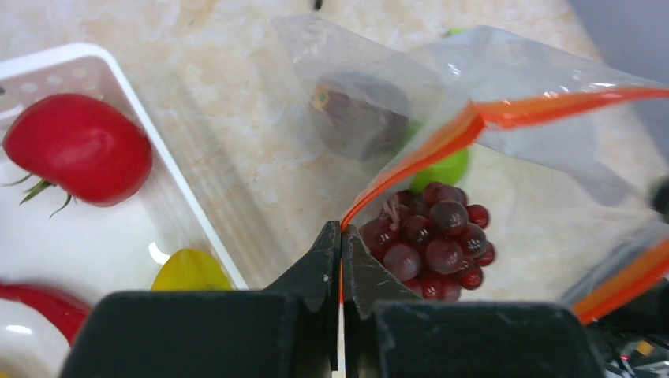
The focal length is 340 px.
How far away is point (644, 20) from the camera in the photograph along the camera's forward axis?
20.01 inches

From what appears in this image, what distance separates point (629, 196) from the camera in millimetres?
471

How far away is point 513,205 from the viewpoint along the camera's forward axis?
15.90 inches

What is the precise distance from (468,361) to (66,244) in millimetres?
322

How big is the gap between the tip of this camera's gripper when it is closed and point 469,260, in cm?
10.5

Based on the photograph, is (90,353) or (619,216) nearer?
(90,353)

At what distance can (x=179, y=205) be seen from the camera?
0.953 ft

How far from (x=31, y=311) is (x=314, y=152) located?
0.26 meters

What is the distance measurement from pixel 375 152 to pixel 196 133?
0.17 meters

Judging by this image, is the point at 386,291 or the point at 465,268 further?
the point at 465,268

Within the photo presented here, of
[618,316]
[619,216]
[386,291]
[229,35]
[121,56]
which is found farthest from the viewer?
[619,216]

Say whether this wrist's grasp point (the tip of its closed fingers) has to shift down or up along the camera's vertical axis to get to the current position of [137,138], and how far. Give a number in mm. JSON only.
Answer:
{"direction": "up", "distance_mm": 55}

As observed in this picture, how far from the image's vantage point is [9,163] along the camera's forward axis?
26.2cm

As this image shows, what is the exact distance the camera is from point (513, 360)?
3.0cm

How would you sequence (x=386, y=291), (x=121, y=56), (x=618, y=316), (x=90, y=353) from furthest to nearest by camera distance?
(x=618, y=316) > (x=121, y=56) > (x=386, y=291) > (x=90, y=353)

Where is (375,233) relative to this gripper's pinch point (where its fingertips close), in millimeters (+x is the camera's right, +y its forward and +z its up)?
(23, 71, -9)

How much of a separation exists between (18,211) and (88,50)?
0.14 meters

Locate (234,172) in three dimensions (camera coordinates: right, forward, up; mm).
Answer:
(-97, 315, 15)

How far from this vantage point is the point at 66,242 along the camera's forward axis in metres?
0.26

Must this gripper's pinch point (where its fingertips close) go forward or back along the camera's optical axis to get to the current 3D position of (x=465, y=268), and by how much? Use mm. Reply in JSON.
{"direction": "forward", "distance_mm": 63}

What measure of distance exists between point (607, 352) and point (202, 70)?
20.74 inches

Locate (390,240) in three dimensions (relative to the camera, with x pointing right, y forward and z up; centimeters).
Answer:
(3.2, 21.6, -3.3)

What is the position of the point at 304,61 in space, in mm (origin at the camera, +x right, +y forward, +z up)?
(-37, 358, 135)

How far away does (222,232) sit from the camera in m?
0.30

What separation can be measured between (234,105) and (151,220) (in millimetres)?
130

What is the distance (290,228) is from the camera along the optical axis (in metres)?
0.32
